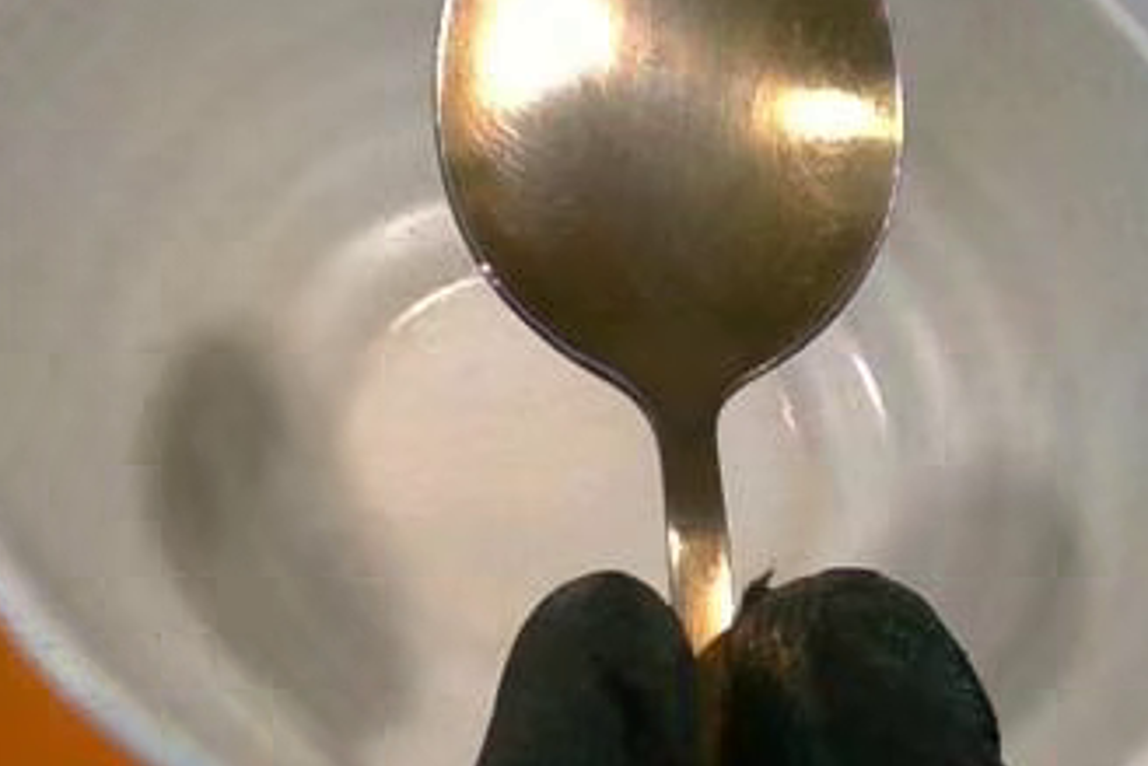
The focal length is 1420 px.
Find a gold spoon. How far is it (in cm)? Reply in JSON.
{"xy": [677, 71], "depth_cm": 12.0}
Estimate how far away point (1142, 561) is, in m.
0.177
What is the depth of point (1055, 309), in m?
0.202
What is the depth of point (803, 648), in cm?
8.4
